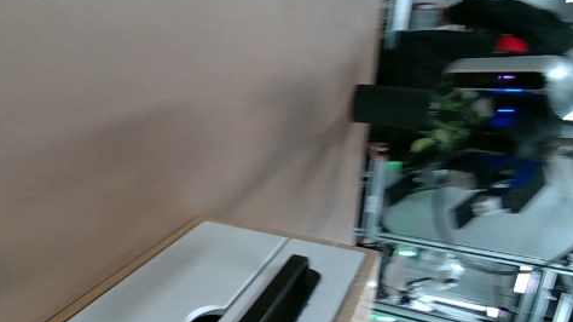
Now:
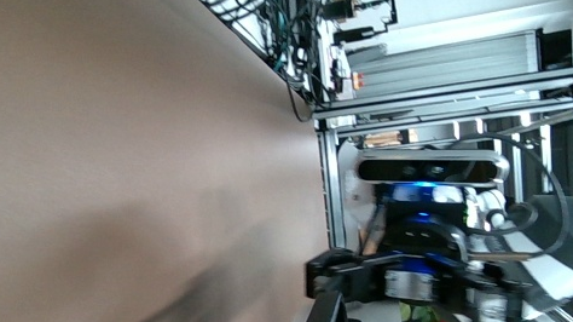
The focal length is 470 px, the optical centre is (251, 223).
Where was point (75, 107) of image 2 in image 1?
out of view
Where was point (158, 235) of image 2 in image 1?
out of view
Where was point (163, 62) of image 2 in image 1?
out of view
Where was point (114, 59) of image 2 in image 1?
out of view
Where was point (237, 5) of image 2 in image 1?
out of view
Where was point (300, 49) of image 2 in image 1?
out of view
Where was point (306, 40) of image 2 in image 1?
out of view
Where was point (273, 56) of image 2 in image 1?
out of view
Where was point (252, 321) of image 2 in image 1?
[259, 98]
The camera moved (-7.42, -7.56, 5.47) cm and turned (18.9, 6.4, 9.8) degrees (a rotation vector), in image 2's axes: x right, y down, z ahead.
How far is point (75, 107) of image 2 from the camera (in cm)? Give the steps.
In image 1: out of view, so can't triangulate
Estimated depth ≈ 29.5 cm
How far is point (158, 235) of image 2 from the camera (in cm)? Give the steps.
In image 1: out of view, so can't triangulate
Estimated depth ≈ 38.9 cm
